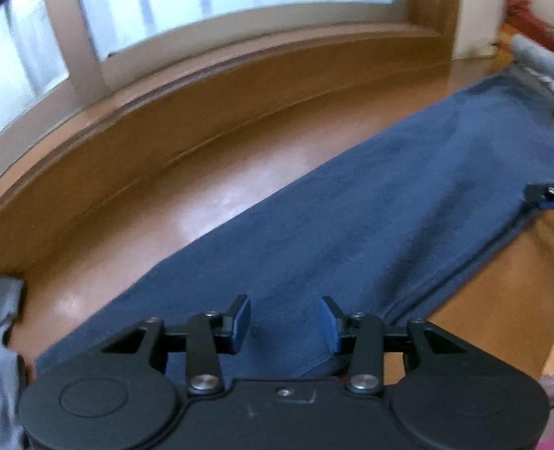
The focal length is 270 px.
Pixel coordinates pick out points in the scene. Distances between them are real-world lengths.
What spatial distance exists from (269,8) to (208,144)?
0.832 ft

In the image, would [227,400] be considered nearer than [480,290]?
Yes

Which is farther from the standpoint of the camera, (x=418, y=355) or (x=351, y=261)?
(x=351, y=261)

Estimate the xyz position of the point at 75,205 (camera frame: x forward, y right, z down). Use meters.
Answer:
(0.259, -0.243, -0.026)

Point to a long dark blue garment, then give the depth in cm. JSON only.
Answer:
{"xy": [387, 215], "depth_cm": 23.5}

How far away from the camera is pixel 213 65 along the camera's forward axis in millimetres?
283

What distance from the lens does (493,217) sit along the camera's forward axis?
0.22 meters

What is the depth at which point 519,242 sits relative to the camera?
0.20 metres

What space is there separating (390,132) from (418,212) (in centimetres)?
12.9

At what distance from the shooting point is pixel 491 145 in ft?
0.94

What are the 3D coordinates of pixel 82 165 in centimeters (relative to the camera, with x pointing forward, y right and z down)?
(24.0, -21.7, -6.8)

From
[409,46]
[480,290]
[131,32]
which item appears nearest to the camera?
[480,290]

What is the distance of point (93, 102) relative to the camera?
0.27 metres

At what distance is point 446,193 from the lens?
0.24 meters

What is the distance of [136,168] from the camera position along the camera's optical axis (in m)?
0.29

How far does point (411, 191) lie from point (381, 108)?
0.20m

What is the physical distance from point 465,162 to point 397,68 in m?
0.31

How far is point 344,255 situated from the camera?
216 millimetres
